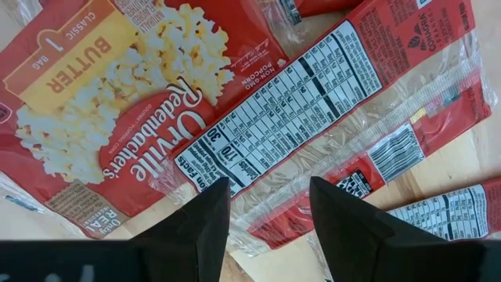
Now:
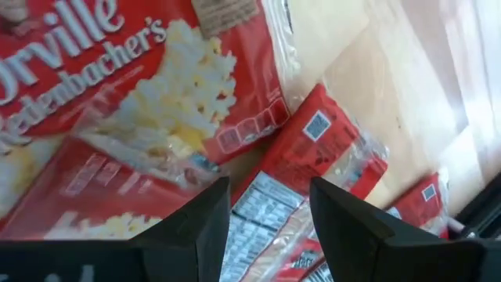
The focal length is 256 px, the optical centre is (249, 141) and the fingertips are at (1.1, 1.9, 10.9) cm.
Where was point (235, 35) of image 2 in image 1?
out of view
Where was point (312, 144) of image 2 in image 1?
[415, 10]
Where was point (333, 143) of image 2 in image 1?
[438, 22]
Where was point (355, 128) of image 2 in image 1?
[471, 12]
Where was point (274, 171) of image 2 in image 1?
[359, 27]
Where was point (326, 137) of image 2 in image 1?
[432, 8]
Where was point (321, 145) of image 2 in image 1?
[424, 17]
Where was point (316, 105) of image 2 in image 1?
out of view
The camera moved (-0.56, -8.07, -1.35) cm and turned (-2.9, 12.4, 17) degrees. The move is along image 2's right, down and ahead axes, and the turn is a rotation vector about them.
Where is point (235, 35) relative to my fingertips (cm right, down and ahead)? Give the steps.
Same point in image 1: out of view, so can't triangulate
Depth ≈ 10.8 cm
Right of the camera = (x − centre x) × depth ÷ focal length = (235 − 249) × 10.8 ÷ 256 = -0.6 cm
Down from the camera = (y − centre y) × depth ÷ focal length = (35 − 141) × 10.8 ÷ 256 = -4.5 cm
From the fingertips = (right, down, depth) − fingertips = (-0.6, -4.5, 10.8) − (1.1, 1.9, 10.9) = (-1.7, -6.4, -0.1) cm
Is that point where the fingertips would close? no
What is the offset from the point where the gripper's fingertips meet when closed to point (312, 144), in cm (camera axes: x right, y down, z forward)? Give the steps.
Same point in image 1: (415, 10)
Lens distortion: small
Without the rotation = (415, 10) rotated by (2.9, -12.4, -17) degrees = (307, -27)
Disparity in y = -27 − 144 = -171 px
Pixels from centre = -27 − 141 = -168 px
Depth = (focal length × move down − pixels from centre × move ahead) ÷ disparity = (256 × (-8.07) − (-168) × (-1.35)) ÷ (-171) = (-2065.92 − 226.8) ÷ (-171) = -2292.72 ÷ (-171) = 13.4 cm
Right of the camera = (x − centre x) × depth ÷ focal length = (312 − 249) × 13.4 ÷ 256 = 3.3 cm
Down from the camera = (y − centre y) × depth ÷ focal length = (144 − 141) × 13.4 ÷ 256 = 0.2 cm
From the fingertips = (right, down, depth) − fingertips = (3.3, 0.2, 13.4) − (1.1, 1.9, 10.9) = (2.2, -1.7, 2.5) cm
Is that point where the fingertips would close? no
